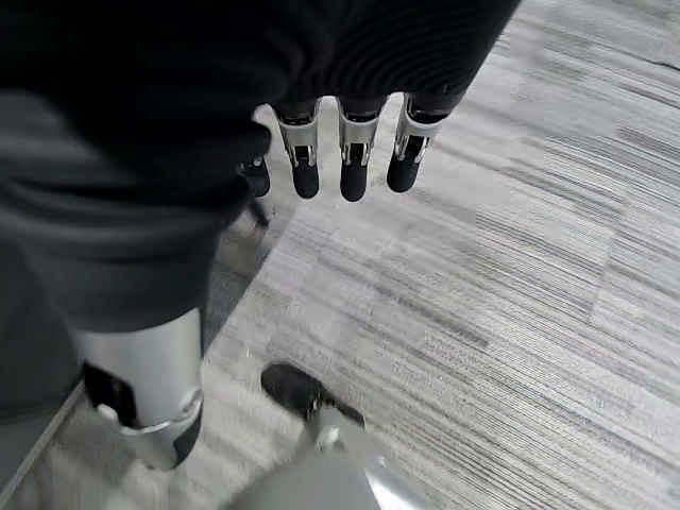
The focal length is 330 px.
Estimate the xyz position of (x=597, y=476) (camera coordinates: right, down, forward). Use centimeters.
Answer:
(40.4, 30.3, 49.1)

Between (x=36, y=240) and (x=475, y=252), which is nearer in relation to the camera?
(x=36, y=240)

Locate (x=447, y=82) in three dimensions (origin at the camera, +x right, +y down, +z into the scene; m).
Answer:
(0.032, -0.049, 0.086)

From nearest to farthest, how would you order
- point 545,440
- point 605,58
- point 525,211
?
point 545,440
point 525,211
point 605,58

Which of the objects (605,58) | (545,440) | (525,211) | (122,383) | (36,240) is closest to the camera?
(36,240)

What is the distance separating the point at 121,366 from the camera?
68 mm

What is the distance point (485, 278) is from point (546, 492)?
1.086 feet

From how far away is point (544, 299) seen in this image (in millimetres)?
571

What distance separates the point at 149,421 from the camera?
7.7 centimetres

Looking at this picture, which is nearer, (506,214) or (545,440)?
(545,440)

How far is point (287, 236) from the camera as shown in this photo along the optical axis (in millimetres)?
643

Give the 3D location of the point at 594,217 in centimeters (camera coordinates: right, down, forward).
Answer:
(49.2, -10.1, 61.1)

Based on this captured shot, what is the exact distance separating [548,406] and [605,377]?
10.4cm

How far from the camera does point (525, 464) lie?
50.5 centimetres

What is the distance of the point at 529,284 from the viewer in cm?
57.9

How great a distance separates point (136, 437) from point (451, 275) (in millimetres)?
582

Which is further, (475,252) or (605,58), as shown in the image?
(605,58)

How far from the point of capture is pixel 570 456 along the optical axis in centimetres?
50.2

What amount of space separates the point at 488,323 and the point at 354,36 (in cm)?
58.2

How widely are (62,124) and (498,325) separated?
0.624 metres

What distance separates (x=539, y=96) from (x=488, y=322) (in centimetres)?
49.7

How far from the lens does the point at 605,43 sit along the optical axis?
0.730m

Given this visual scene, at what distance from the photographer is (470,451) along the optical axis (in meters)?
0.517
